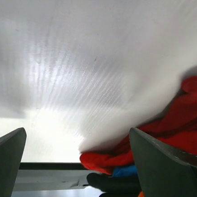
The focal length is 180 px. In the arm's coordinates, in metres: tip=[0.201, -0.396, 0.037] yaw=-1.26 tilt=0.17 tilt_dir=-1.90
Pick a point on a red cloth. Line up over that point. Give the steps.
Red cloth: pixel (190, 121)
Spot straight below the gripper: (73, 111)
Offset right in the picture ≈ 0.106 m
Offset up in the picture ≈ -0.007 m
Picture right, in the arm's axes = (cos(yaw), sin(yaw)) = (cos(-1.26), sin(-1.26)) = (0.306, -0.952)
Picture up, in the arm's axes = (-sin(yaw), cos(yaw)) = (0.952, 0.306)
Move = offset right · picture right + offset up · picture up = 0.106 · (0.306, -0.952) + (-0.007) · (0.952, 0.306) = (0.026, -0.103) m
New position = tip + move = (0.201, -0.396) + (0.026, -0.103) = (0.227, -0.499) m
Length of the move = √(0.026² + (-0.103)²) = 0.106 m
Lined up before moving (within 0.02 m)? 0.106 ≥ 0.02, so no
